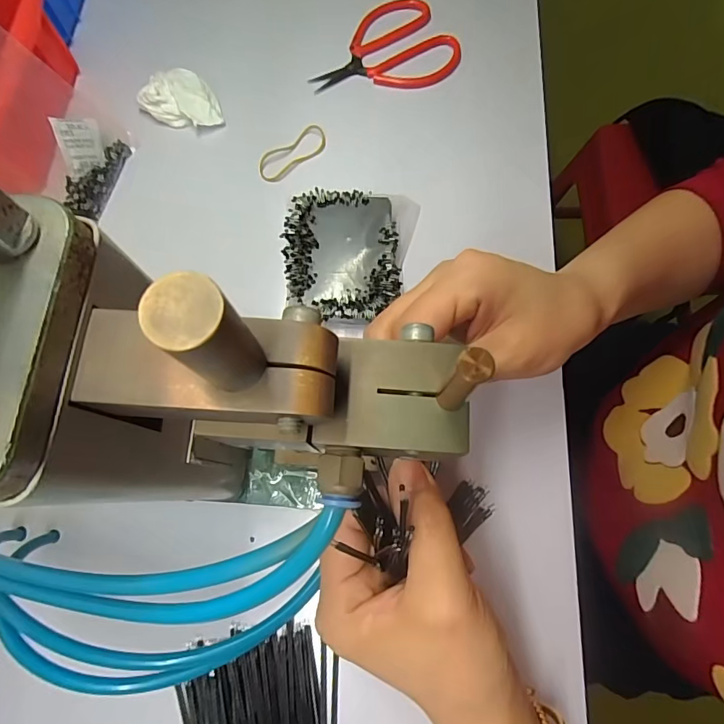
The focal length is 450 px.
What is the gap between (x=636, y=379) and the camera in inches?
15.19

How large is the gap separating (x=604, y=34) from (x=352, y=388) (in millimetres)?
619

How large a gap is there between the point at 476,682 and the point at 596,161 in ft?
3.006

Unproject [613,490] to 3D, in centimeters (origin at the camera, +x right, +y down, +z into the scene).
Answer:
(19.6, 10.0, 35.1)

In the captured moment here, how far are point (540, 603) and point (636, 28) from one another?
24.30 inches

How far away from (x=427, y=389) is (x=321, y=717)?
219 millimetres

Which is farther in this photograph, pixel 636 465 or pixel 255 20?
pixel 255 20

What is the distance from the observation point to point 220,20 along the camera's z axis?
538 mm

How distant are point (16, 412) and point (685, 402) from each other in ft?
1.300

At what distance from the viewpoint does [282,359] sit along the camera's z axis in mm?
101

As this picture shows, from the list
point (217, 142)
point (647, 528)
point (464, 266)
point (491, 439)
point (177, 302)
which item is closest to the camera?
point (177, 302)

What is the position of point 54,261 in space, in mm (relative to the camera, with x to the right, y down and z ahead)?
(-65, -21, 95)

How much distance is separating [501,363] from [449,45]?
292mm

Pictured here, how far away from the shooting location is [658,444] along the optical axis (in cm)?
34.4

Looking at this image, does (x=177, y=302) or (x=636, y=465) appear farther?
(x=636, y=465)

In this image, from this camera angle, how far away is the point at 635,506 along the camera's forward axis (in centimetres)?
32.7

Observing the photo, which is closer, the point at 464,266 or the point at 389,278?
the point at 464,266

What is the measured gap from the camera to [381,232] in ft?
0.949

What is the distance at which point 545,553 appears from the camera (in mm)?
258

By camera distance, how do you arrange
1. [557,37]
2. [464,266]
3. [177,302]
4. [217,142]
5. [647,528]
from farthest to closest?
[557,37], [217,142], [647,528], [464,266], [177,302]

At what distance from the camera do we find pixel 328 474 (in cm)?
11.6

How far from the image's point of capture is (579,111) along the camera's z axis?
62.7 cm

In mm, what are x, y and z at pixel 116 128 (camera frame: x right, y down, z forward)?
(-176, -168, 324)
